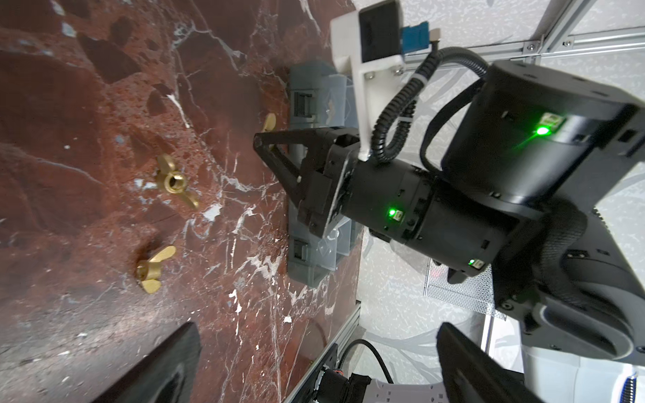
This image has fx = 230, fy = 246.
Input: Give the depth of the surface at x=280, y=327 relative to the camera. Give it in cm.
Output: 37.6
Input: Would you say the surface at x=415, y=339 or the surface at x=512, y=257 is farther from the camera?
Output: surface at x=415, y=339
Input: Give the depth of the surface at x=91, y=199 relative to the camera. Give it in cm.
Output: 15.0
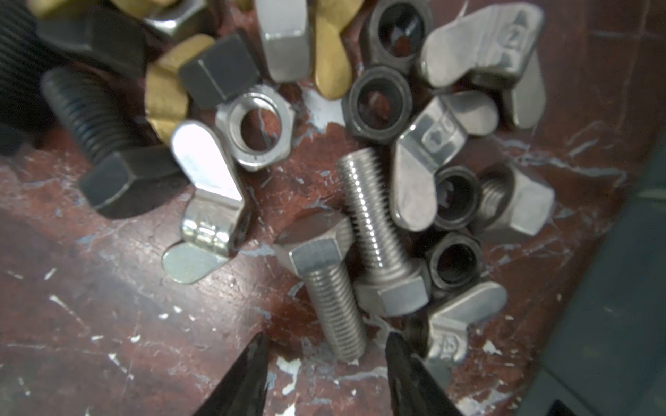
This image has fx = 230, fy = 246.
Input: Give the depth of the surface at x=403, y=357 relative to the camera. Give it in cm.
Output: 7.9
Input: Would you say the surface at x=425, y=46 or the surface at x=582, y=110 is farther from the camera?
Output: surface at x=582, y=110
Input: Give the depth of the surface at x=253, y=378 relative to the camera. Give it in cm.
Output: 7.5
